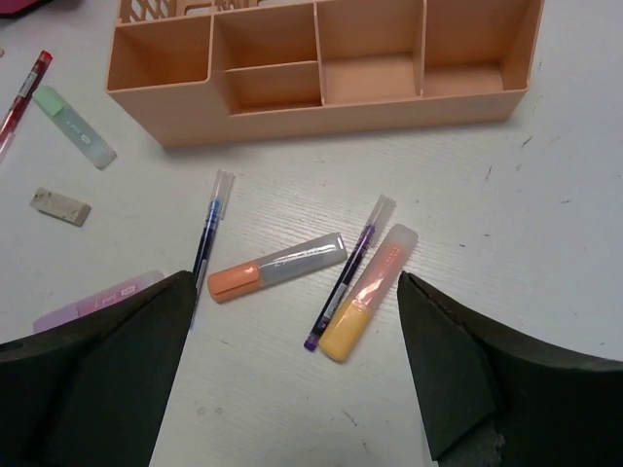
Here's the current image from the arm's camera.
What length does the orange highlighter seen at 347,326 have? -> 11.8 cm
Does the green highlighter seen at 49,99 or the orange highlighter seen at 347,326 sit farther from the camera? -> the green highlighter
If you measured straight from the purple highlighter seen at 115,292 to the orange highlighter seen at 347,326 with a ruler, what would you get? -> 19.9 cm
Does the orange highlighter seen at 347,326 fit in 1.3 cm of space side to side? Yes or no? -> no
